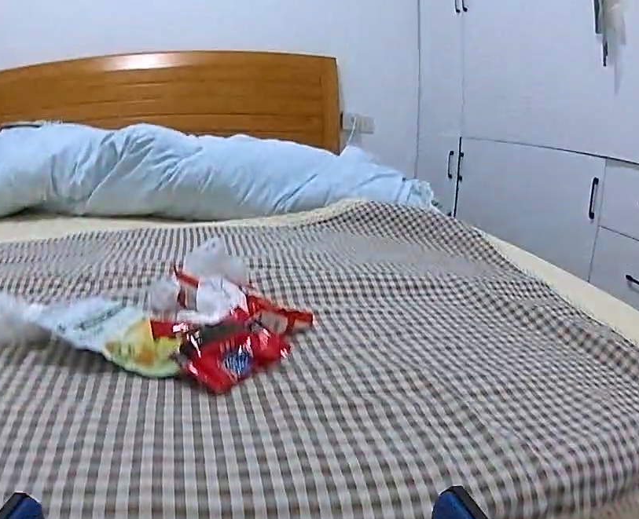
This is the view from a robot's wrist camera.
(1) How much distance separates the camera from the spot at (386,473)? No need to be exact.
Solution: 0.28 m
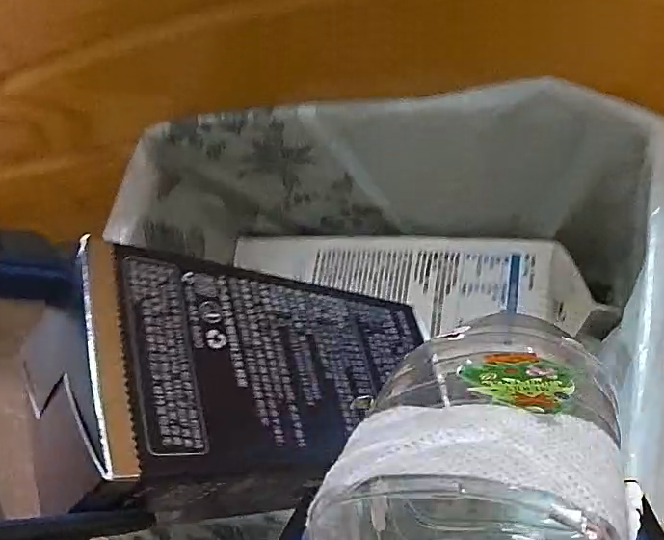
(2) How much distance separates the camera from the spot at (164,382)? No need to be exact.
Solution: 0.13 m
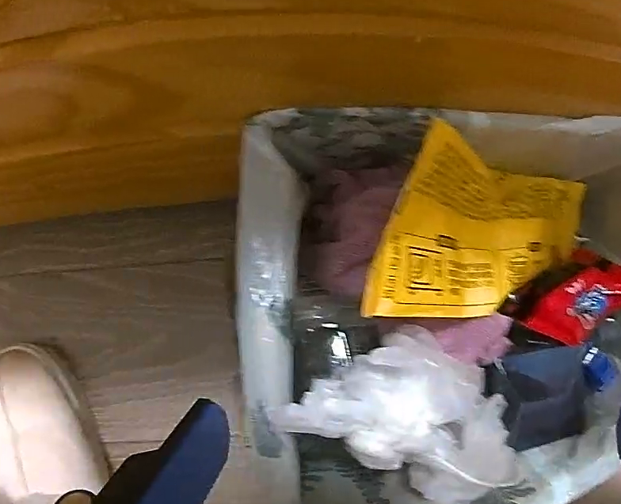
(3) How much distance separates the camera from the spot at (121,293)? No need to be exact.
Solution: 0.38 m
